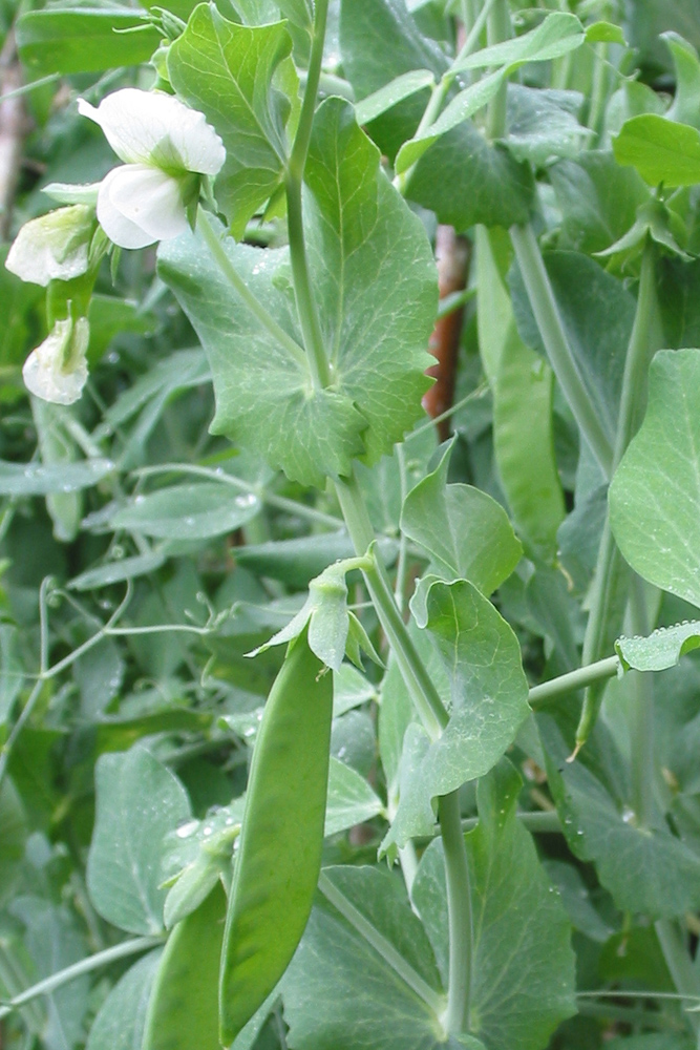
1. How wide should I open the fingers to get around the flat green pea pod at 276,837? Reply in plain English.
Edge to edge, the flat green pea pod at 276,837 spans 0.015 m.
2. Is it the flat green pea pod at 276,837 or the white petal at 157,131 that's larger? Reply in plain English.
The larger object between the flat green pea pod at 276,837 and the white petal at 157,131 turns out to be the flat green pea pod.
3. Please work out how wide the white pea flower at 151,163 is. Reply in plain English.
The white pea flower at 151,163 is roughly 0.029 m across.
4. Now find how far the white pea flower at 151,163 is from the flat green pea pod at 276,837. Reply in plain English.
Measured point to point, the flat green pea pod at 276,837 and the white pea flower at 151,163 are 0.127 m apart.
